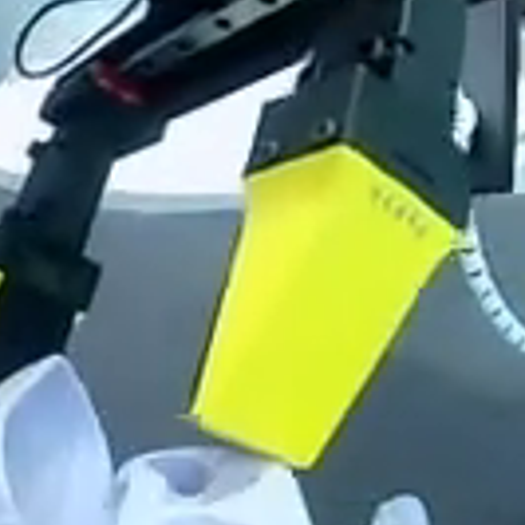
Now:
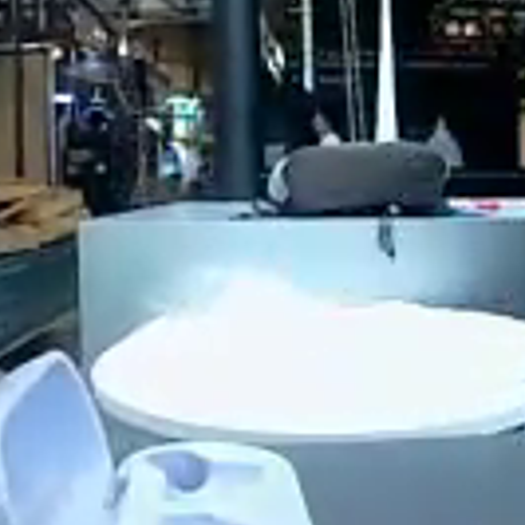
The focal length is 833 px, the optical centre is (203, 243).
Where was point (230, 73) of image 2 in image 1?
out of view
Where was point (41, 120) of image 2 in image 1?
out of view
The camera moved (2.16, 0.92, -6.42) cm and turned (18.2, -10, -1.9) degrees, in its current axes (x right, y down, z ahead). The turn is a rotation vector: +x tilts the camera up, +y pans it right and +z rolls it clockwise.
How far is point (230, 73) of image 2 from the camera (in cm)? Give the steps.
Same point in image 1: out of view, so can't triangulate
Estimated depth ≈ 280.3 cm
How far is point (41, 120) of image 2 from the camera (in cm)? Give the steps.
Same point in image 1: out of view, so can't triangulate
Estimated depth ≈ 497.6 cm
